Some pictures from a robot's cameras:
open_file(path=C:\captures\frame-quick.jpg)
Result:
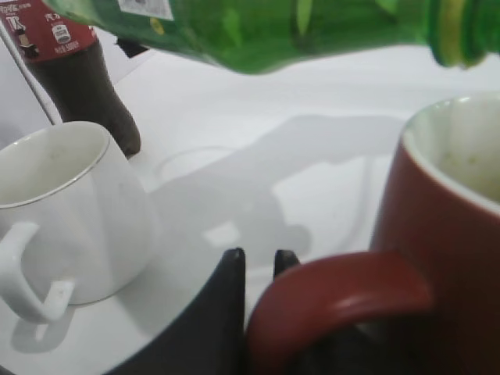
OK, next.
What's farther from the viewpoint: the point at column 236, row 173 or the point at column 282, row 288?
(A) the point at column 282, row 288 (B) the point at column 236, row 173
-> (B)
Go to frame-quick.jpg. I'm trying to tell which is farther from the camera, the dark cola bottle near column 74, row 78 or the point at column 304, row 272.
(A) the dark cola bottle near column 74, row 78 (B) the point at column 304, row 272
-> (A)
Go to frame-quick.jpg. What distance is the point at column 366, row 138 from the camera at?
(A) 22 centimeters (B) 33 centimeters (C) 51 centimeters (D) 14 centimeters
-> (B)
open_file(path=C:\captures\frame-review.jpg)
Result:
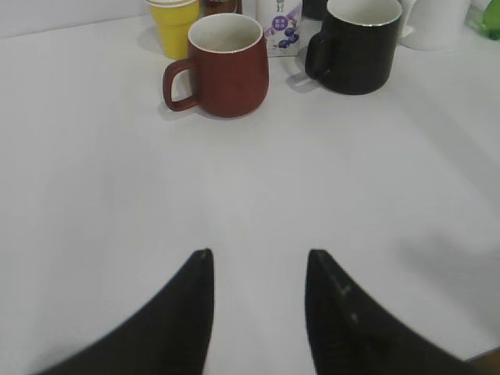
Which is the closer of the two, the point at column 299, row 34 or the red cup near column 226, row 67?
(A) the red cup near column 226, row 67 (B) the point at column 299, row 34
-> (A)
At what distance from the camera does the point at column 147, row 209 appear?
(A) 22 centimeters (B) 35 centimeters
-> (B)
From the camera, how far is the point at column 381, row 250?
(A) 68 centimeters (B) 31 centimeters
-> (B)
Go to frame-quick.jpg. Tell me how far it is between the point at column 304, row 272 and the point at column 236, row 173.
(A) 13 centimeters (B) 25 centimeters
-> (B)
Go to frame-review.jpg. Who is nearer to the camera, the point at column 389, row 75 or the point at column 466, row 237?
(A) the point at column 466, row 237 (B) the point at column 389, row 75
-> (A)
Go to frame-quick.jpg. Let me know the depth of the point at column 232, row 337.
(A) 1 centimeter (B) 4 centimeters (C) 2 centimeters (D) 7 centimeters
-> (D)
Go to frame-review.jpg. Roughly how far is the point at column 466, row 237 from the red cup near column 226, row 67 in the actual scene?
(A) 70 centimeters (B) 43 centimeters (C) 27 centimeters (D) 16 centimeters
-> (C)
